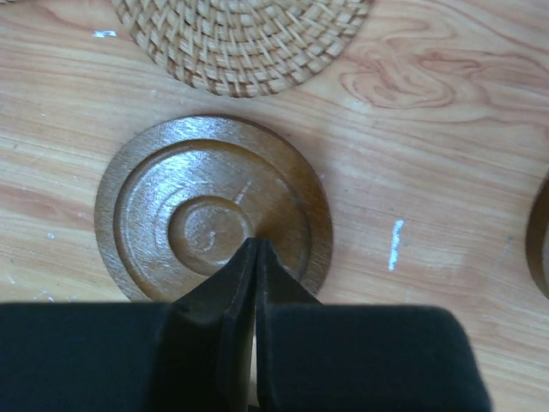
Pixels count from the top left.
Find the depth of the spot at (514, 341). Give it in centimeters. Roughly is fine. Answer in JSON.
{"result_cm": 17}

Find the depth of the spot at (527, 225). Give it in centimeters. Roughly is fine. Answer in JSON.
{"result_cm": 15}

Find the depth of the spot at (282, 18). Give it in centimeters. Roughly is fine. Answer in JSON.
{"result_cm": 13}

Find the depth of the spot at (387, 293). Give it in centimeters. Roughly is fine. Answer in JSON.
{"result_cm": 16}

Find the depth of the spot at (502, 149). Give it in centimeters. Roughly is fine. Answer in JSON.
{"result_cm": 14}

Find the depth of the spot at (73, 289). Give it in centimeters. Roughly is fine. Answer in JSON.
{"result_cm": 18}

